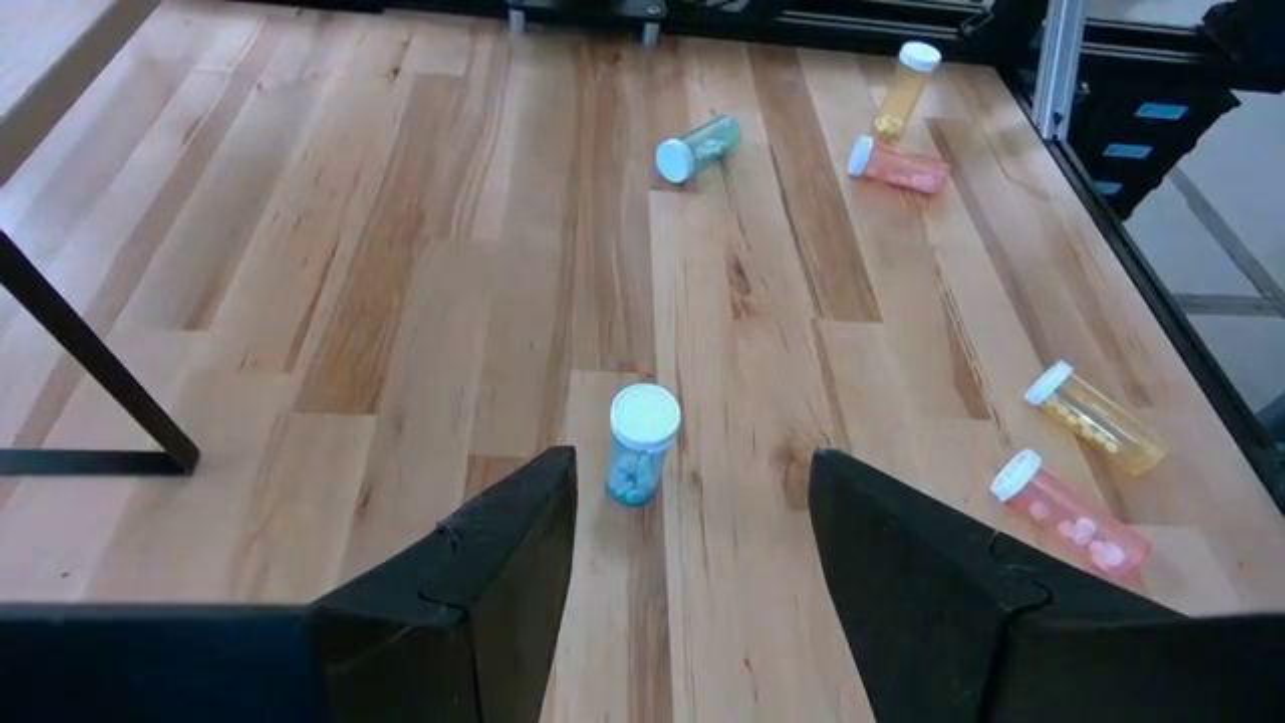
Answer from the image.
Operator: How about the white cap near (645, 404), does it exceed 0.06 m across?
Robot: no
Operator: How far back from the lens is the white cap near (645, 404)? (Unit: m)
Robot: roughly 0.244 m
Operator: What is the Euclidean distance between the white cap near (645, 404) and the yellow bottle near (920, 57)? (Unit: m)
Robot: roughly 0.346 m
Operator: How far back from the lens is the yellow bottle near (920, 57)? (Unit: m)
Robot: roughly 0.434 m
